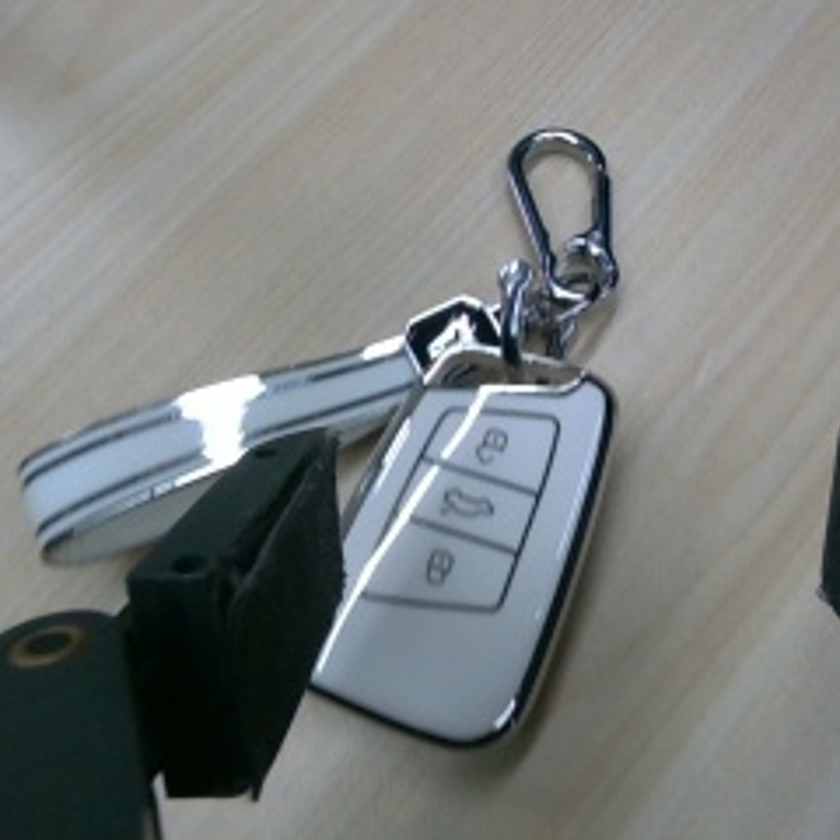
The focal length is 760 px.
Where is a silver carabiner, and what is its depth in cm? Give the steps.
Position in the image: (579, 278)
Endpoints: (532, 244), (609, 237)
Size in the image = √((609 − 532)² + (244 − 237)²) = 77 px
Real size ≈ 1.6 cm
Depth = focal length × real size ÷ size in the image = 760 × 1.6 ÷ 77 = 15.8 cm
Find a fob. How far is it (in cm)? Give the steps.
Position in the image: (477, 498)
Endpoints: (404, 725), (518, 361)
Size in the image = √((518 − 404)² + (725 − 361)²) = 381 px
Real size ≈ 6.3 cm
Depth = focal length × real size ÷ size in the image = 760 × 6.3 ÷ 381 = 12.6 cm
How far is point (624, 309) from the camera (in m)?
0.157
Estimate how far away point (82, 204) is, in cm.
16.9
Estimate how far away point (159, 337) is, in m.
0.158
